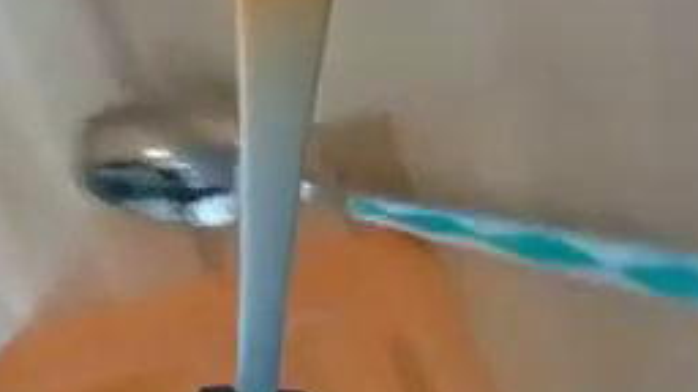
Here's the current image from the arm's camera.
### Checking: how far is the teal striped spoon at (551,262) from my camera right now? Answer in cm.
25.6

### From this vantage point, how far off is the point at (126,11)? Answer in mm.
256

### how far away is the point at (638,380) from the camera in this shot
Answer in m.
0.277

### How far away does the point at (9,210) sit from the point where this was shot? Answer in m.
0.289

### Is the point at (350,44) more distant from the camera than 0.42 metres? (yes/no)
No

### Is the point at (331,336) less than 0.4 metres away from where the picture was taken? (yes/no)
Yes

